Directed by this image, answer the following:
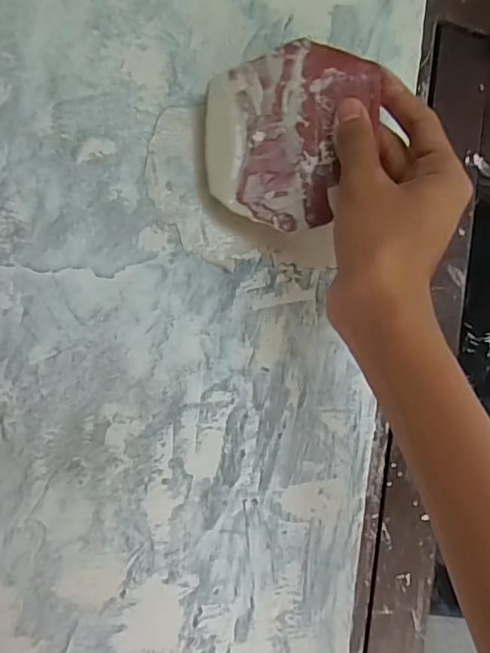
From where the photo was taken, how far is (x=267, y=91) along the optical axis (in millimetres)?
283

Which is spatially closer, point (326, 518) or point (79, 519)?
point (79, 519)

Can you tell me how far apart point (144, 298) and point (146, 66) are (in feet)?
0.429

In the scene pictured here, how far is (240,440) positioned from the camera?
31.7 cm

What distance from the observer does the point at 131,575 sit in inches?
11.66

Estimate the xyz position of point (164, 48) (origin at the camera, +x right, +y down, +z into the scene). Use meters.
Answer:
(-0.046, -0.158, 0.293)

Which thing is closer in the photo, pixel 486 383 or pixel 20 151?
pixel 20 151

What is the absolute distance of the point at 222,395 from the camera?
312 millimetres

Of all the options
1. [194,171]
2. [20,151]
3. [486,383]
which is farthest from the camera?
[486,383]

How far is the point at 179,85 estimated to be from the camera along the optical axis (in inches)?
11.65

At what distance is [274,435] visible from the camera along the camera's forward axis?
32.4 centimetres

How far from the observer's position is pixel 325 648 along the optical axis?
336mm

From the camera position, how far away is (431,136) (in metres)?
0.263

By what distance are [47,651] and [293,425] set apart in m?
0.186

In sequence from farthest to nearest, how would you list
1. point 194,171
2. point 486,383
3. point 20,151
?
1. point 486,383
2. point 194,171
3. point 20,151

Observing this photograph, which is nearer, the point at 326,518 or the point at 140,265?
the point at 140,265

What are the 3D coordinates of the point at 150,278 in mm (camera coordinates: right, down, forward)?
(-54, -28, 295)

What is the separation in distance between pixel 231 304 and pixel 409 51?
0.209 meters

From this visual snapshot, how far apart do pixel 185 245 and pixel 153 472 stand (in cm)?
13.4

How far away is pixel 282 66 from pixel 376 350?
16.4 cm

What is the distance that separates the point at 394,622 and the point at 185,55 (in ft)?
1.372

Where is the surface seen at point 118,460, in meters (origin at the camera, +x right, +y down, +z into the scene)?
(-0.072, 0.076, 0.292)

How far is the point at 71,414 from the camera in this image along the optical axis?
283 millimetres
